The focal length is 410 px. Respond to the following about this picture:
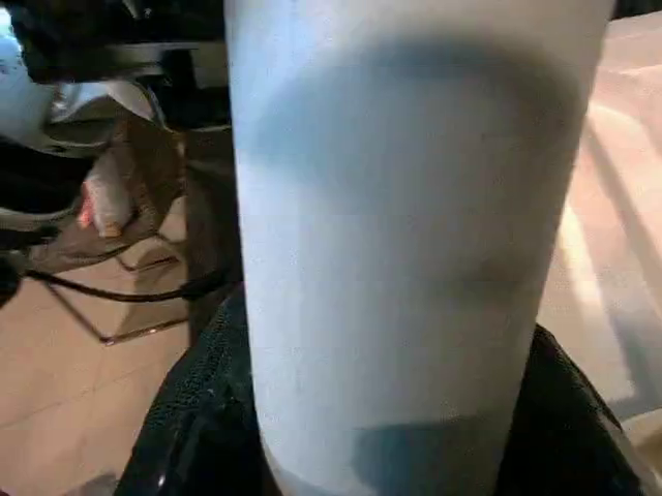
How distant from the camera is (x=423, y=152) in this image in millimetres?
44

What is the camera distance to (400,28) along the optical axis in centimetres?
4.0

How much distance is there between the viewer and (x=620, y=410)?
0.667 feet

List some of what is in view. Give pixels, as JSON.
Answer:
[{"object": "leg", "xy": [402, 228]}]

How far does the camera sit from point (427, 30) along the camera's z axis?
0.040 meters

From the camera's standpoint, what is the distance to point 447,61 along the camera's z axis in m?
0.040

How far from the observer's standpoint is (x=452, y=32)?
0.129 ft
